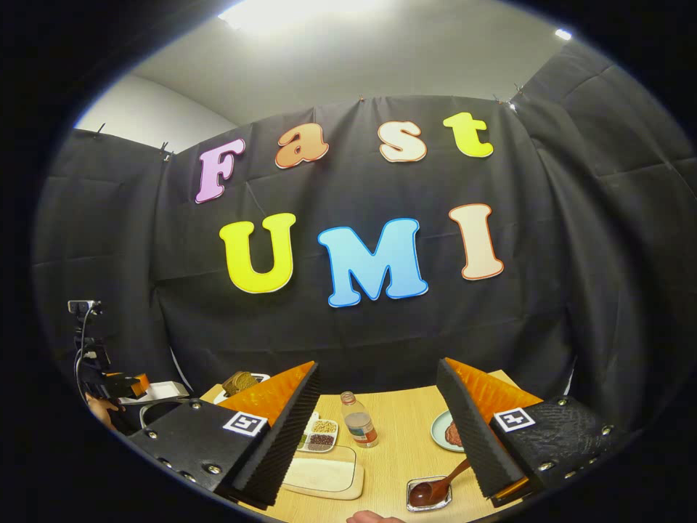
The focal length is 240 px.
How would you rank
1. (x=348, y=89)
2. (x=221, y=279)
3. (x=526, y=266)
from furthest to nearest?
(x=348, y=89)
(x=221, y=279)
(x=526, y=266)

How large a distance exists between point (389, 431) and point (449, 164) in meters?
1.059

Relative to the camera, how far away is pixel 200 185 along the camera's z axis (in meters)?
0.906

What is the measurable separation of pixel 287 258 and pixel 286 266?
0.034 metres

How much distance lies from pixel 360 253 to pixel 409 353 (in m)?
0.448

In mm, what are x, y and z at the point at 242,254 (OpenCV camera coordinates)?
(-436, -33, 891)

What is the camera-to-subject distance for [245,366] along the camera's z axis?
35.54 inches

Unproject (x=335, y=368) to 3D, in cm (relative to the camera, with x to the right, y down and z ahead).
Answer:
(-5.9, 46.6, 82.0)

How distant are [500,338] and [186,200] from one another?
150.8cm

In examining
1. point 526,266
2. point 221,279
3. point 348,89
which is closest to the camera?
point 526,266

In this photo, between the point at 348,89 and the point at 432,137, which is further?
the point at 348,89

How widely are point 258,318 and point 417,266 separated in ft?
2.184

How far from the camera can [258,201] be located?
91.6cm

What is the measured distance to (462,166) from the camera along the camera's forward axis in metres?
0.788

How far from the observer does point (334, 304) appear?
0.832m

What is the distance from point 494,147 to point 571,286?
74.2 centimetres

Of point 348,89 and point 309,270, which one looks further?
point 348,89

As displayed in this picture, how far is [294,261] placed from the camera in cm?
87.3

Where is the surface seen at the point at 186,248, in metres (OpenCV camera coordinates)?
(-0.757, -0.070, 0.896)

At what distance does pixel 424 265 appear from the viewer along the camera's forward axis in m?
0.789

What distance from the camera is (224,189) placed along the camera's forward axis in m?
0.931

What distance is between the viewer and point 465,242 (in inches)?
30.09
